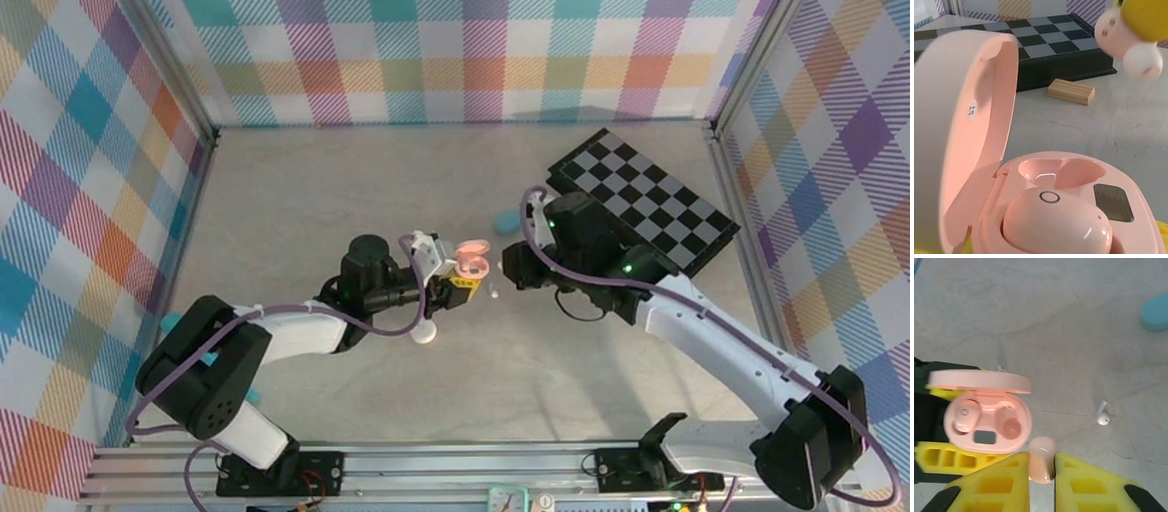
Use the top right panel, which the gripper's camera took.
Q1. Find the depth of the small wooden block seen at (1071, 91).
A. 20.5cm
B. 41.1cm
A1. B

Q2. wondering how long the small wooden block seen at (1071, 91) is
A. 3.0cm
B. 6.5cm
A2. B

